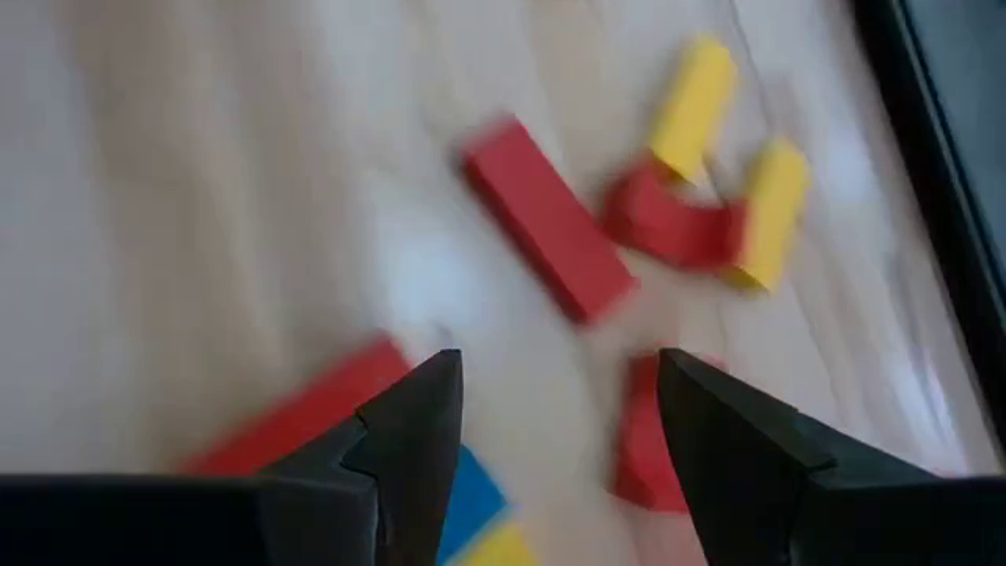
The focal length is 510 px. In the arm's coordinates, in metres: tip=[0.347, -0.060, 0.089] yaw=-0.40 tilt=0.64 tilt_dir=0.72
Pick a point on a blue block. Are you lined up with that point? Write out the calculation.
Blue block: at (477, 502)
Going straight down, the gripper lands at: (461, 380)
Error right in the picture: about 0.004 m
Error up in the picture: about -0.043 m
Picture right, in the arm's axes = (cos(yaw), sin(yaw)) = (cos(-0.40), sin(-0.40)) = (0.921, -0.389)
Picture up, in the arm's axes = (-sin(yaw), cos(yaw)) = (0.389, 0.921)
Move = error right * picture right + error up * picture up = 0.004 * (0.921, -0.389) + (-0.043) * (0.389, 0.921) = (-0.013, -0.041) m
New position = tip + move = (0.347, -0.060) + (-0.013, -0.041) = (0.334, -0.101) m
Distance to move = sqrt((-0.013)^2 + (-0.041)^2) = 0.043 m
Lined up (within 0.02 m)? 0.043 >= 0.02, so no
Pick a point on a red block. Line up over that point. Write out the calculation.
Red block: at (546, 220)
Going straight down, the gripper lands at: (461, 380)
Error right in the picture: about 0.031 m
Error up in the picture: about 0.064 m
Picture right, in the arm's axes = (cos(yaw), sin(yaw)) = (cos(-0.40), sin(-0.40)) = (0.921, -0.389)
Picture up, in the arm's axes = (-sin(yaw), cos(yaw)) = (0.389, 0.921)
Move = error right * picture right + error up * picture up = 0.031 * (0.921, -0.389) + 0.064 * (0.389, 0.921) = (0.053, 0.047) m
New position = tip + move = (0.347, -0.060) + (0.053, 0.047) = (0.400, -0.013) m
Distance to move = sqrt(0.053^2 + 0.047^2) = 0.071 m
Lined up before moving (within 0.02 m)? 0.071 >= 0.02, so no
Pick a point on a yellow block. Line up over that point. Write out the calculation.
Yellow block: at (689, 118)
Going straight down, the gripper lands at: (461, 380)
Error right in the picture: about 0.101 m
Error up in the picture: about 0.122 m
Picture right, in the arm's axes = (cos(yaw), sin(yaw)) = (cos(-0.40), sin(-0.40)) = (0.921, -0.389)
Picture up, in the arm's axes = (-sin(yaw), cos(yaw)) = (0.389, 0.921)
Move = error right * picture right + error up * picture up = 0.101 * (0.921, -0.389) + 0.122 * (0.389, 0.921) = (0.140, 0.073) m
New position = tip + move = (0.347, -0.060) + (0.140, 0.073) = (0.487, 0.013) m
Distance to move = sqrt(0.140^2 + 0.073^2) = 0.158 m
Lined up before moving (within 0.02 m)? 0.158 >= 0.02, so no
